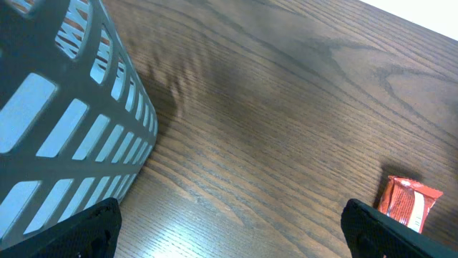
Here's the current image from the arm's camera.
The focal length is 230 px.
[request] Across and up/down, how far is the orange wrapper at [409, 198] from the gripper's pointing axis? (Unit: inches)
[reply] 7.5 in right, then 4.0 in down.
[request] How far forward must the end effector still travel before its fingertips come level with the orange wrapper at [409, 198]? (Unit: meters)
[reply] ~0.117 m.
